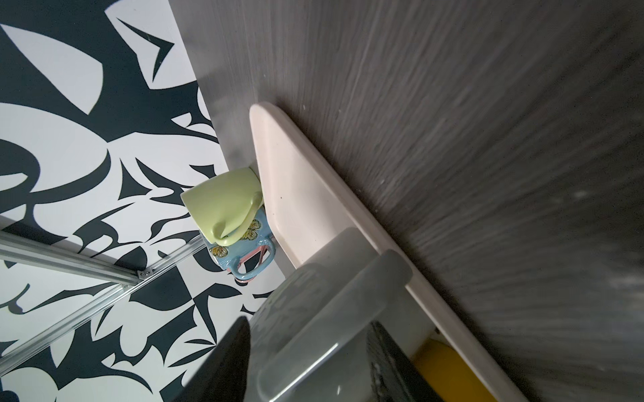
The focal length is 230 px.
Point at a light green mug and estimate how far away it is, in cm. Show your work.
Location: (222, 203)
Endpoints: (213, 177), (243, 234)
Apparent size = √((243 - 213)² + (234 - 177)²) = 64 px
Physical size ≈ 9.5 cm
Depth = focal length × physical size / apparent size = 230 × 9.5 / 64 = 34.1 cm
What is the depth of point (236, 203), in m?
0.32
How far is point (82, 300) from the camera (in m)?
0.68
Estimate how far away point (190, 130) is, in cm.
47.5
